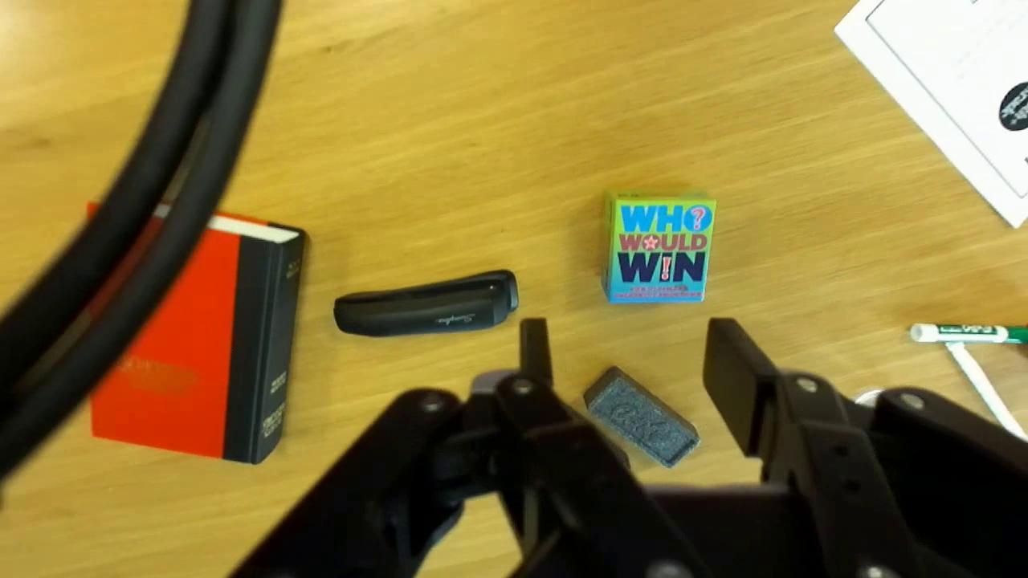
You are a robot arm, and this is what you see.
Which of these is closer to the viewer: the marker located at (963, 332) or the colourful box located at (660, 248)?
colourful box

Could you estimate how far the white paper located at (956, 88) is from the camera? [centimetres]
52.6

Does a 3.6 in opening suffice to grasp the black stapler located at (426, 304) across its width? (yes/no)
yes

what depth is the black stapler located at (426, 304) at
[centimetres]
53.6

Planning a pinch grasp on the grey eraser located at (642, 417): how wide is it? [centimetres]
5.6

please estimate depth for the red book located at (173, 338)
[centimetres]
52.9

